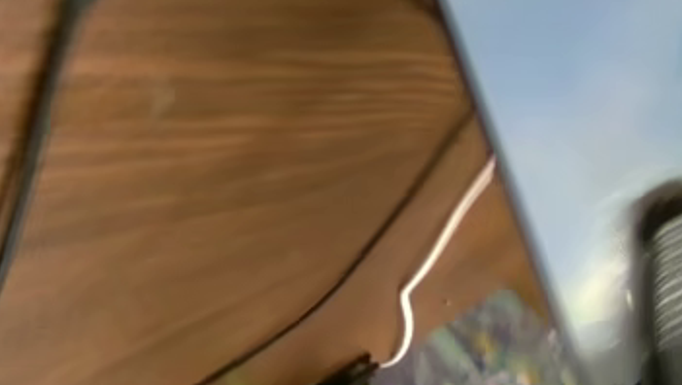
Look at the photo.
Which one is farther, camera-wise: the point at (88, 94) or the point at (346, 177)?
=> point at (346, 177)
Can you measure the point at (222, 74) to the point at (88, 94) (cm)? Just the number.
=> 5.2
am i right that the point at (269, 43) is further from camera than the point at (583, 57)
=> Yep.
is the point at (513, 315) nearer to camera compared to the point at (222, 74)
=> Nope.
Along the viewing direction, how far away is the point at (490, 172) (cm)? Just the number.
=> 54.8
